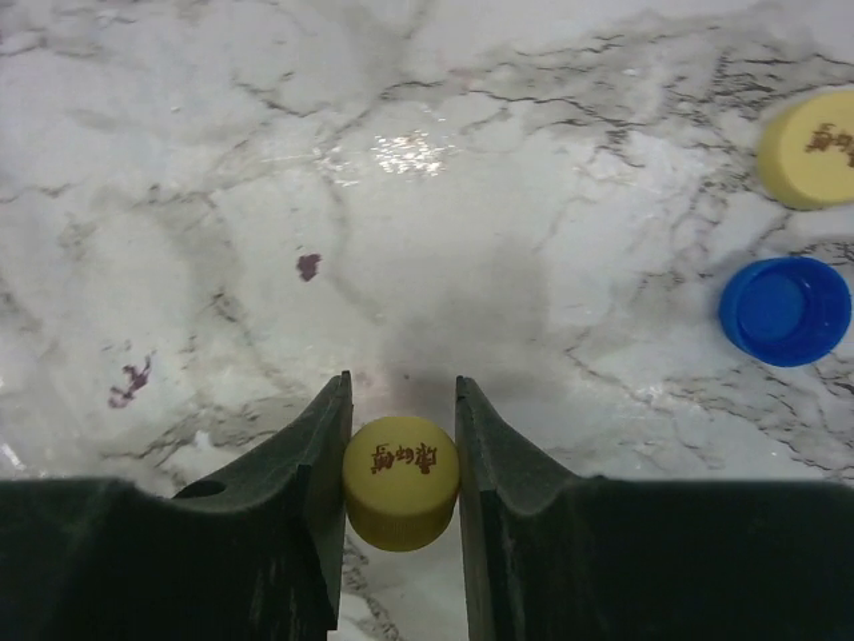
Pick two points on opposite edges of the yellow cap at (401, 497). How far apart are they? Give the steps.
Physical size ≈ 3.2 cm
Edge pixels: (401, 417), (401, 552)
Size in the image = 552 - 417 = 135 px
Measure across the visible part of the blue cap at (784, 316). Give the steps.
Physical size ≈ 3.1 cm
Edge pixels: (784, 257), (784, 366)
Size in the image = 366 - 257 = 109 px
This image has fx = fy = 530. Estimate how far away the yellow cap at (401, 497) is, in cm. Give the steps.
Distance = focal length · physical size / size in the image = 530 · 3.2 / 135 = 12.6 cm
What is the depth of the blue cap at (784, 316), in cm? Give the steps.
Distance = focal length · physical size / size in the image = 530 · 3.1 / 109 = 15.1 cm
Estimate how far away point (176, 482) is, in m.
0.194
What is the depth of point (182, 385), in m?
0.188
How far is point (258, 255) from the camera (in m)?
0.176
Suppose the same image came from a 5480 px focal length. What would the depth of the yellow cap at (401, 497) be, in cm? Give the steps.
Distance = focal length · physical size / size in the image = 5480 · 3.2 / 135 = 129.9 cm
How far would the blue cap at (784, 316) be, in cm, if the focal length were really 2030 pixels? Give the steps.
Distance = focal length · physical size / size in the image = 2030 · 3.1 / 109 = 57.7 cm
